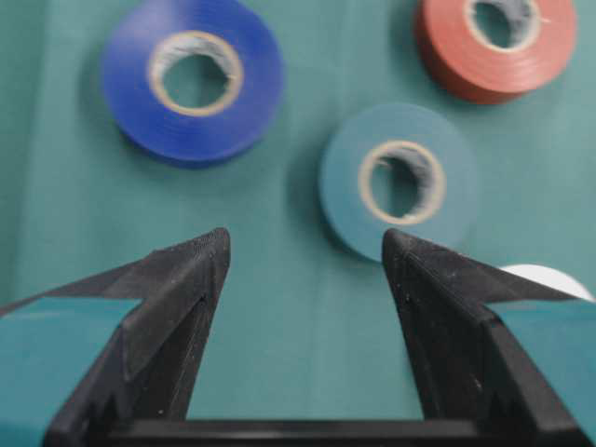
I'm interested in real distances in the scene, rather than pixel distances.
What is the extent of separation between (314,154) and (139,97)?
8.0 cm

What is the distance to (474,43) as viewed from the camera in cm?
26.8

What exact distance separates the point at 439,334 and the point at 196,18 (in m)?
0.180

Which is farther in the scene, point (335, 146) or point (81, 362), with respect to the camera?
point (335, 146)

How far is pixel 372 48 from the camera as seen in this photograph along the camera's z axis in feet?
0.916

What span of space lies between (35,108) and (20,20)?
40 millimetres

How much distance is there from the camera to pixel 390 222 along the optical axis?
0.824 ft

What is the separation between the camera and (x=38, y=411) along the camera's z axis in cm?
8.8

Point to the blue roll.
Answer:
(192, 80)

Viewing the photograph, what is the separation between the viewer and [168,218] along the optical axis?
0.830 feet

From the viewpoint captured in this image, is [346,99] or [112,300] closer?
[112,300]

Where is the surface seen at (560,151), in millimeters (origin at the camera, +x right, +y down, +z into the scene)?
(133, -33, 289)

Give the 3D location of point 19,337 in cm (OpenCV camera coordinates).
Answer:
(-4.2, 1.8, 9.2)

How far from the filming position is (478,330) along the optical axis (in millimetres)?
96

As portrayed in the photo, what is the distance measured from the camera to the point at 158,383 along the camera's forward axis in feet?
0.412

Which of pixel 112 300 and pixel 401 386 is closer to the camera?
pixel 112 300

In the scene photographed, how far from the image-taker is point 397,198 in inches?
10.69

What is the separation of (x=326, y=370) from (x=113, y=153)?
0.130 m
